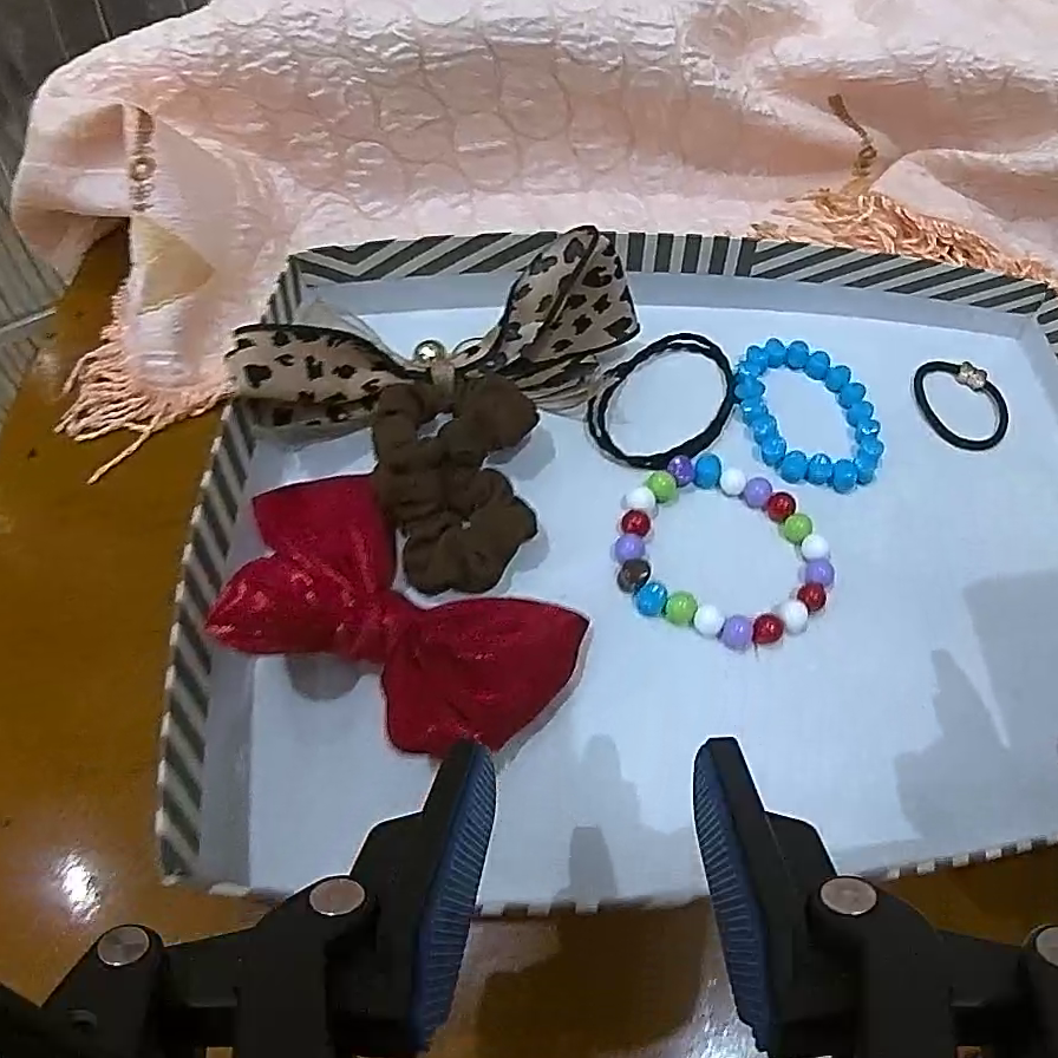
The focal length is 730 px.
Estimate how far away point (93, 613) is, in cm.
21.7
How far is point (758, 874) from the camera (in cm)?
8.4
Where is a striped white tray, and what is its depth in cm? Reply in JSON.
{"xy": [980, 694], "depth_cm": 21.2}
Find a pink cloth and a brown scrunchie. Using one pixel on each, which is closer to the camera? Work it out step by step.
Pink cloth: at (606, 23), depth: about 24.2 cm
Brown scrunchie: at (462, 518), depth: about 21.7 cm
Depths: 21.7 < 24.2
Answer: brown scrunchie
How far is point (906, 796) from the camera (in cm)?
19.6
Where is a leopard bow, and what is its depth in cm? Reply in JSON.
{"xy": [304, 379], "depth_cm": 20.8}
